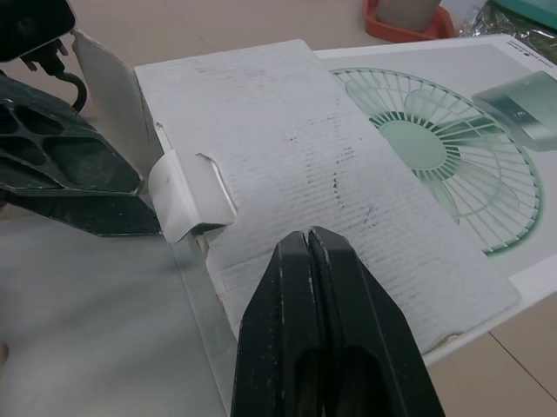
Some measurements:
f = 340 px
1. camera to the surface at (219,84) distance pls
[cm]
Roughly 14.1 cm
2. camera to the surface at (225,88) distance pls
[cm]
Roughly 14.1 cm
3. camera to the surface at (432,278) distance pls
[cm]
Roughly 10.3 cm
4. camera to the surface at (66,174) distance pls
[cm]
Roughly 10.3 cm
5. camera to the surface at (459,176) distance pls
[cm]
Roughly 13.7 cm
